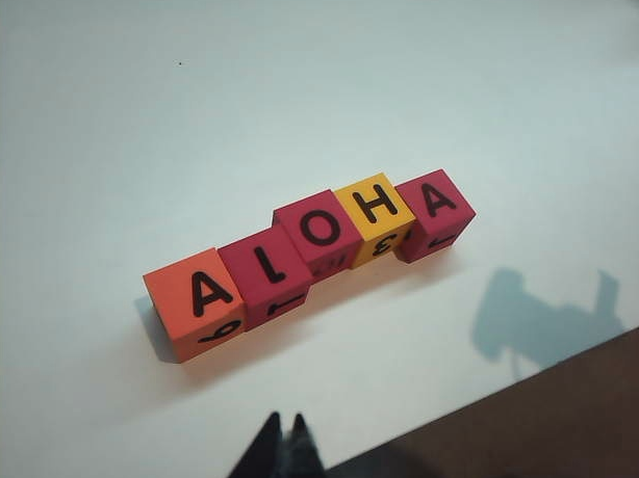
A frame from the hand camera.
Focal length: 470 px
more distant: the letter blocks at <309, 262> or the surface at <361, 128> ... the surface at <361, 128>
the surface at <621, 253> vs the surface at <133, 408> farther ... the surface at <621, 253>
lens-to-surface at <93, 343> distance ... 34 cm
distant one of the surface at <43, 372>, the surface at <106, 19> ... the surface at <106, 19>
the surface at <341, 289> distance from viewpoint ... 39 cm
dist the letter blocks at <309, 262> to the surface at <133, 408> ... 15 cm
